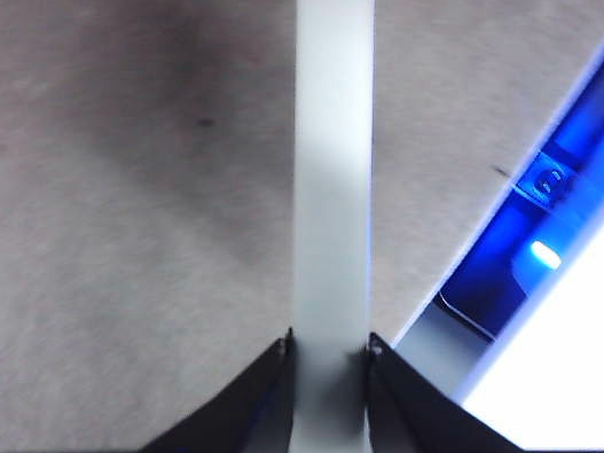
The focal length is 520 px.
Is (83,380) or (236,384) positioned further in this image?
(83,380)

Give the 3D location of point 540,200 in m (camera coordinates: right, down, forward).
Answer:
(0.413, -0.046, 0.887)

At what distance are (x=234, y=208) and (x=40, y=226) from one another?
0.117 metres

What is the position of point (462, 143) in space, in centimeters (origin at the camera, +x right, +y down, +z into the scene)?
(8.3, -4.3, 26.8)

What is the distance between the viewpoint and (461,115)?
0.267 meters

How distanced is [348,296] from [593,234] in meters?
0.205

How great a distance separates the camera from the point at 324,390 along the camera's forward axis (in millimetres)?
117

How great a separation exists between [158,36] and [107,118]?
54 mm

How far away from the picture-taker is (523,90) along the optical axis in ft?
0.854

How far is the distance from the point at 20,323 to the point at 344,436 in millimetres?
274

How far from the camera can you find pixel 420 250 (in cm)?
27.8

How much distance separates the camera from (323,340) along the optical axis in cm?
11.7

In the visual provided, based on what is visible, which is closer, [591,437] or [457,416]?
[457,416]

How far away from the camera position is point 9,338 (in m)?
0.325

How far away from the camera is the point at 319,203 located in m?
0.116

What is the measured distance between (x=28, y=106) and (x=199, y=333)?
16.2cm

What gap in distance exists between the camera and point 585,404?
0.271 meters

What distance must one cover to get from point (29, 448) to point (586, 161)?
0.914 metres

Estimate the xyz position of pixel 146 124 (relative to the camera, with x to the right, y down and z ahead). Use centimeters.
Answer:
(-8.6, -5.7, 29.8)

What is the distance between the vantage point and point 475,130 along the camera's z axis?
0.266 m

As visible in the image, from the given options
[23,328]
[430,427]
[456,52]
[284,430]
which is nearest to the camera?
[430,427]

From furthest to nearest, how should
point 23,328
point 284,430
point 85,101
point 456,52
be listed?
point 23,328, point 85,101, point 456,52, point 284,430

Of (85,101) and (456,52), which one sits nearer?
(456,52)
